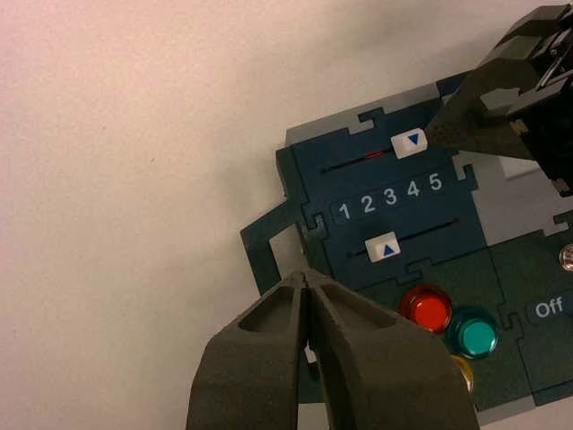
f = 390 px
Question: The surface at (23, 203) from the surface at (438, 314), distance?
[a] 32 inches
[b] 13 inches
[c] 50 inches
[d] 21 inches
Answer: [b]

Question: From the camera, how far is the surface at (438, 314)?
[a] 6 inches
[b] 9 inches
[c] 4 inches
[d] 3 inches
Answer: [b]

Question: I want to know how far the surface at (372, 260) is from the camera.
[a] 26 inches
[b] 9 inches
[c] 19 inches
[d] 13 inches
Answer: [b]

Question: Calculate the distance from the surface at (512, 82) to the surface at (44, 250).
[a] 61 inches
[b] 14 inches
[c] 7 inches
[d] 29 inches
Answer: [b]

